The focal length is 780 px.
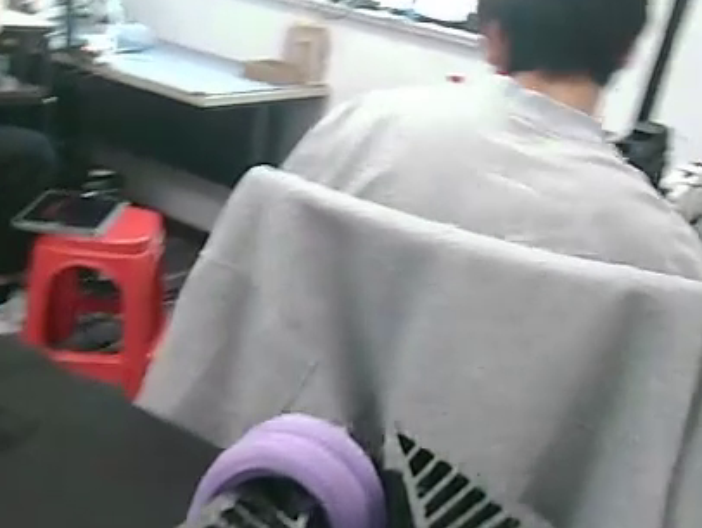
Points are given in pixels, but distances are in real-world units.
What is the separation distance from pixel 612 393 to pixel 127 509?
0.40 m

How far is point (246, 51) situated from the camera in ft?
9.36

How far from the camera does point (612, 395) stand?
0.64 meters

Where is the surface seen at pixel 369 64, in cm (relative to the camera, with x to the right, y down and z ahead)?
(6.1, -64.6, 259.5)

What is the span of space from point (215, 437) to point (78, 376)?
14.6 centimetres

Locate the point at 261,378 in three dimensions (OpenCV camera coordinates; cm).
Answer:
(-8.4, 10.8, 74.8)

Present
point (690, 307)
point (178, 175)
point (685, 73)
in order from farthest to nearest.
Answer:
point (178, 175)
point (685, 73)
point (690, 307)

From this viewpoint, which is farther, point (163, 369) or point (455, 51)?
point (455, 51)

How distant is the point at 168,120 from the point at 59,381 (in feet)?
7.19

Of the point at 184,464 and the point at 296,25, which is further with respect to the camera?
the point at 296,25

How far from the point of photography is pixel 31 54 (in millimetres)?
2358

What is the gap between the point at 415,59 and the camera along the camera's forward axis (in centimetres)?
249.5

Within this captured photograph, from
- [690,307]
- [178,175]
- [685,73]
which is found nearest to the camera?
[690,307]

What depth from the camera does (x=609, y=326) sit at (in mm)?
623

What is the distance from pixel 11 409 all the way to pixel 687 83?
177.3cm

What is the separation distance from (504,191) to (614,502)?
29.6 cm

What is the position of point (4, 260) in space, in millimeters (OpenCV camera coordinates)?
(-927, -7, 2202)

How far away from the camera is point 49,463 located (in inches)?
26.15

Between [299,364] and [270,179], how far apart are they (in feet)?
0.57

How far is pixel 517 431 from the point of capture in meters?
0.65

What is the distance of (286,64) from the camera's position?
2.67m

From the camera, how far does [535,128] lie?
807mm
